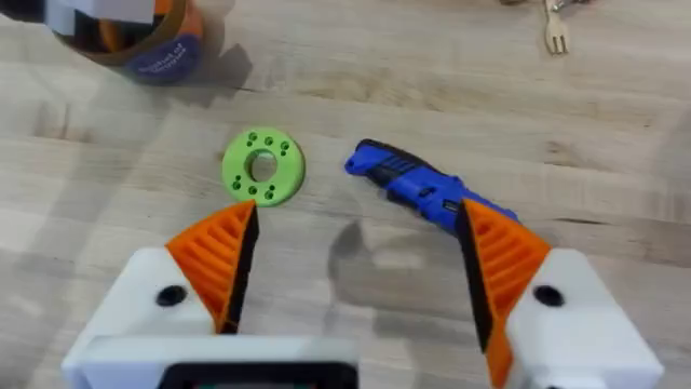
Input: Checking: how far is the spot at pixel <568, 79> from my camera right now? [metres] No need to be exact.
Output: 0.45 m
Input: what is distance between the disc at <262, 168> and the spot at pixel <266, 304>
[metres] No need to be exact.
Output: 0.15 m
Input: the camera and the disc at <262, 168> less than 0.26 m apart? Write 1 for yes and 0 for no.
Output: 0
